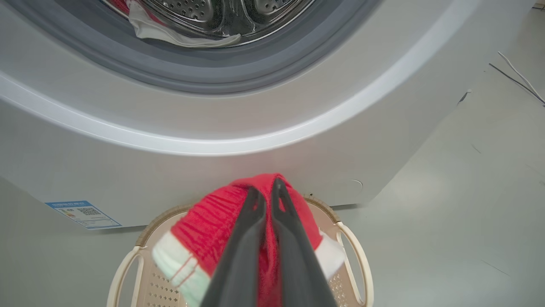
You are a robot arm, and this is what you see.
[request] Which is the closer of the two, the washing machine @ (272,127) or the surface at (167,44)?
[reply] The surface at (167,44) is nearer the lens.
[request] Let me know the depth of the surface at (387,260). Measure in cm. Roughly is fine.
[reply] Roughly 39 cm.
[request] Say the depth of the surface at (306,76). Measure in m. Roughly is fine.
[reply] Roughly 0.21 m from the viewpoint.
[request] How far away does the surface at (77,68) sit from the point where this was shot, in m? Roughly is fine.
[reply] The depth is 0.18 m.
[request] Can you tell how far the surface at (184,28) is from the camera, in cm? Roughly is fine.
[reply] I'd say 21 cm.
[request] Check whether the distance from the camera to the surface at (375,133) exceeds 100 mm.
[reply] yes
